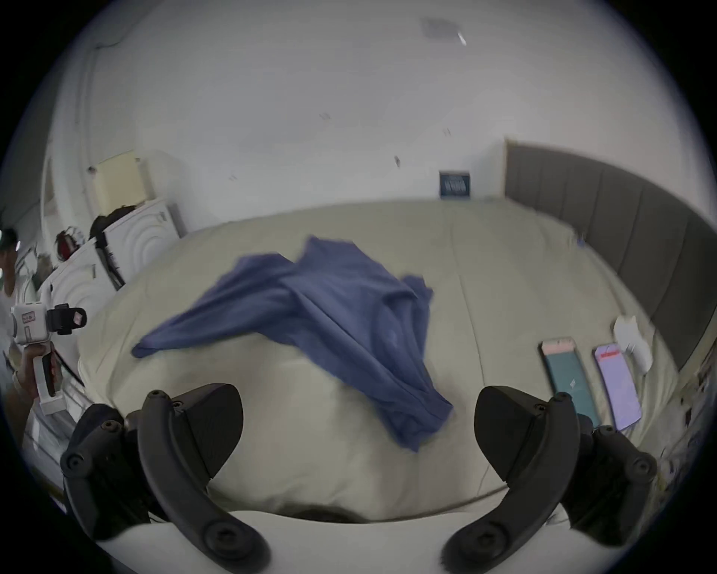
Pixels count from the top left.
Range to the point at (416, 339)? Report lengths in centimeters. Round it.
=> about 29 cm
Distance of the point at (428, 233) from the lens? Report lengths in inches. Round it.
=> about 23 in
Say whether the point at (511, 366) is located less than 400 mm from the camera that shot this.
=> yes
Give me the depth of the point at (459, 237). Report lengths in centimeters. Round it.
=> about 54 cm
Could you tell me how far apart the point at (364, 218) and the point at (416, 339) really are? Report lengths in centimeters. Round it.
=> about 57 cm
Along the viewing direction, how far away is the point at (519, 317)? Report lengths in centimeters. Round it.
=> about 30 cm
